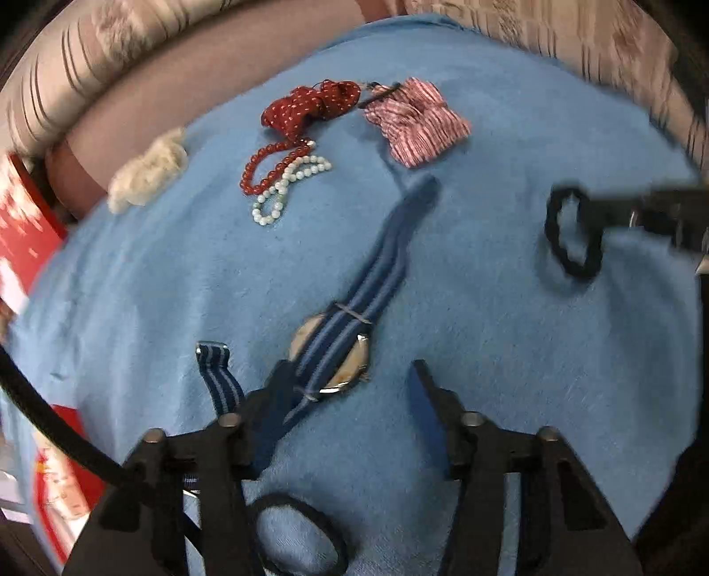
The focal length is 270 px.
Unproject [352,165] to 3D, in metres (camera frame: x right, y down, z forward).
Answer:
(0.000, -0.094, 0.181)

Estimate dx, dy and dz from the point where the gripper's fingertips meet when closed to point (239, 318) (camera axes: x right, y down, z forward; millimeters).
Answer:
(-63, -23, 14)

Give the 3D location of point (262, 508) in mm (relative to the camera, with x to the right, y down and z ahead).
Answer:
(-43, 102, 96)

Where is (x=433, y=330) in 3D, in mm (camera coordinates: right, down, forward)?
(38, 16, 123)

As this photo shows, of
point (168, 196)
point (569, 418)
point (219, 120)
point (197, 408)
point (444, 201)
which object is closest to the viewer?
point (569, 418)

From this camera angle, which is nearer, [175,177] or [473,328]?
[473,328]

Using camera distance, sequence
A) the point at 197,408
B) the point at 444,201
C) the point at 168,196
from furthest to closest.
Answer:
the point at 168,196 > the point at 444,201 > the point at 197,408

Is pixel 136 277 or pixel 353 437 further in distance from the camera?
pixel 136 277

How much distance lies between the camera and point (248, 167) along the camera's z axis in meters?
0.182

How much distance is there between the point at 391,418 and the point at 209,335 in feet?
0.361

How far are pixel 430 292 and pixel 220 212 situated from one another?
0.160m

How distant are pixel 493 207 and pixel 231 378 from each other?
0.175 metres

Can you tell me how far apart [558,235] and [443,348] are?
0.274 feet

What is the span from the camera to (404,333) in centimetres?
12.5

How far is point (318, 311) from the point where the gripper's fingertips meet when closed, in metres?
0.033

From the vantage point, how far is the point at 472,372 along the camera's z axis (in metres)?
0.110

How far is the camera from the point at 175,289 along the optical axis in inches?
6.30

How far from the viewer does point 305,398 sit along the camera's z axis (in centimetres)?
11.6

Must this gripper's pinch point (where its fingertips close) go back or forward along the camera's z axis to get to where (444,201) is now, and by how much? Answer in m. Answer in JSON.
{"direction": "forward", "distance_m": 0.022}

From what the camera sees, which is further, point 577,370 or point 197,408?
point 197,408

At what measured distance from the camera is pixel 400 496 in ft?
0.304

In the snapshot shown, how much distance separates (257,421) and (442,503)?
0.280 ft

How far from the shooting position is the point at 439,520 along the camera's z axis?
8.4 centimetres

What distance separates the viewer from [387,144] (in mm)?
185

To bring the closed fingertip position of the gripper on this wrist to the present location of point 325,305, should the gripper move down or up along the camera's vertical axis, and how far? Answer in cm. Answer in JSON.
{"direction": "up", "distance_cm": 3.0}

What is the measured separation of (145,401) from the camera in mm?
130

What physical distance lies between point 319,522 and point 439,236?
15.6cm
